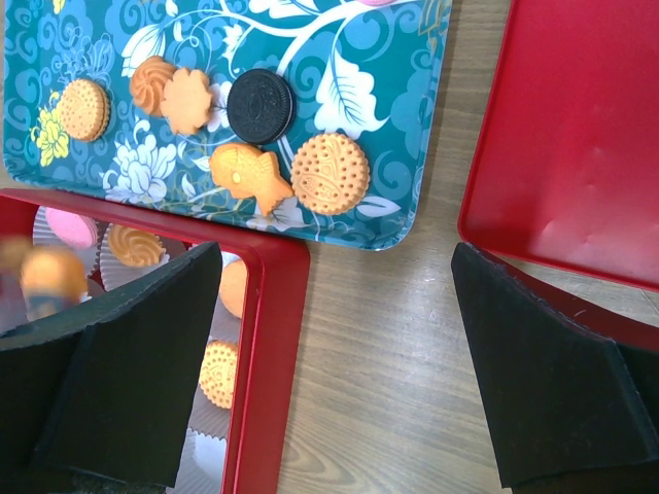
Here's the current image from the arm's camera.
(1) Is the perpendicular distance from the cookies near (x=330, y=173) to the gripper's pointing axis greater than 50 millimeters? Format: JSON
Solution: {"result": false}
(2) Which way along the left-right axis of the frame is the hand from the teal tray near (x=396, y=113)? Format: JSON
Solution: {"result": "left"}
